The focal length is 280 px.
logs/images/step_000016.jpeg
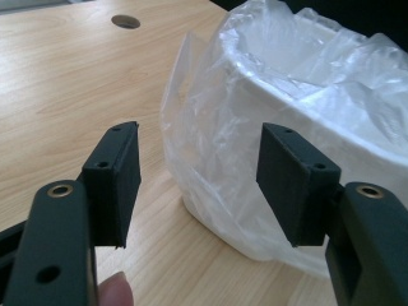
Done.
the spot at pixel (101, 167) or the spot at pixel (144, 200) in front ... The spot at pixel (101, 167).
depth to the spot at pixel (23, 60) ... 0.329 meters.
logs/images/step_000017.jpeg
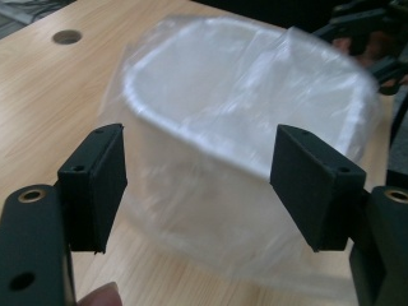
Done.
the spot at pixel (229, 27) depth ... 0.195 meters.
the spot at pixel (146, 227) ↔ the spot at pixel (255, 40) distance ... 0.190 meters.
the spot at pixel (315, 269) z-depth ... 0.260 meters.
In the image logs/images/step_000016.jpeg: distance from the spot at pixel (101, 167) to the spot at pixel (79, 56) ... 0.344 meters.
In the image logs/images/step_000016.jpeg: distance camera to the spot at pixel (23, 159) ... 0.243 meters.
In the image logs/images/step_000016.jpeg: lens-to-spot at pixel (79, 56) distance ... 0.364 meters.
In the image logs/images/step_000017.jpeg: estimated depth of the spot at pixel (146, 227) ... 0.265 meters.
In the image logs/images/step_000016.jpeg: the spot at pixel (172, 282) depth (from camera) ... 0.215 meters.
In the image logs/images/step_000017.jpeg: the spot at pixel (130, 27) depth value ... 0.494 meters.
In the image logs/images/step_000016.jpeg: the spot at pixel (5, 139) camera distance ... 0.251 meters.
